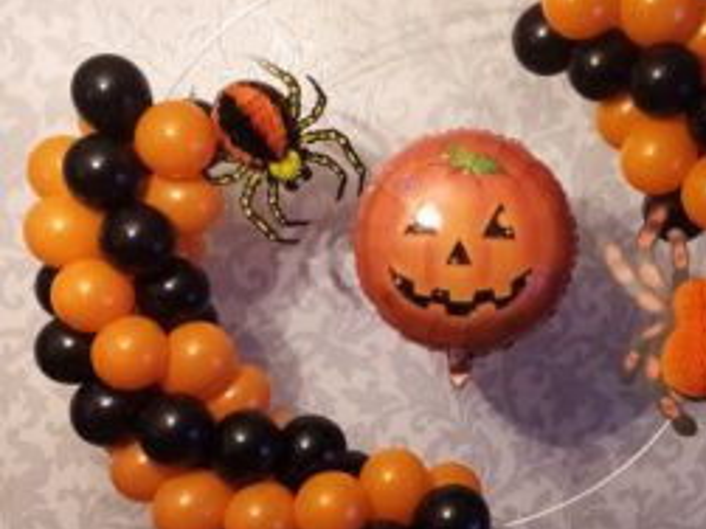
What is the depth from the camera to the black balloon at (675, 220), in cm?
151.5
